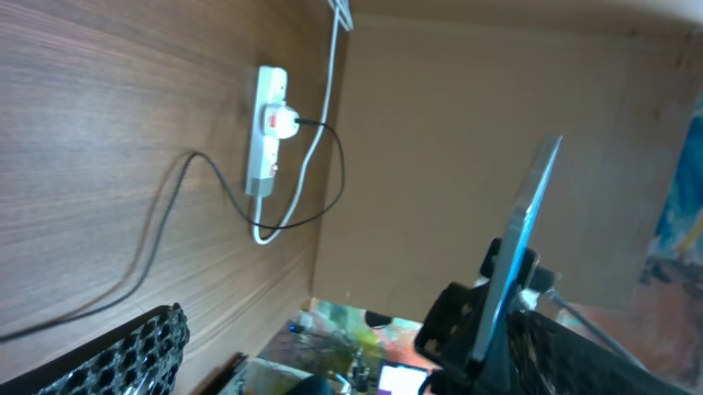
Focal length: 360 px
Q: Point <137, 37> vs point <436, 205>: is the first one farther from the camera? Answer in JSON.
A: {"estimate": false}
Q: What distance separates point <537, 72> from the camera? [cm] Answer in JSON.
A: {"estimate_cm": 81}
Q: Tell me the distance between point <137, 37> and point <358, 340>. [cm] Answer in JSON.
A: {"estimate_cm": 255}
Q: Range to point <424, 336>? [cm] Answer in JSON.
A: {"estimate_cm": 31}
